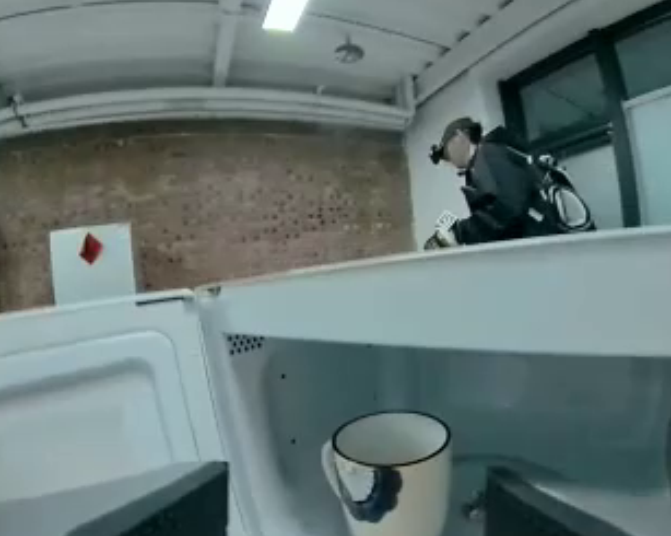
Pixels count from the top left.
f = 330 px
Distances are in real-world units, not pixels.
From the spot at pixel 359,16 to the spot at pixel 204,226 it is 1.98 m.
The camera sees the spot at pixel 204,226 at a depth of 2.63 m.
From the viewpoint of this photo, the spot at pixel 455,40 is 2.40 m away.
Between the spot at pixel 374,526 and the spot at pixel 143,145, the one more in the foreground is the spot at pixel 374,526.
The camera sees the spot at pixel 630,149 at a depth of 1.61 m.
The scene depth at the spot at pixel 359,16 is 2.15 m.
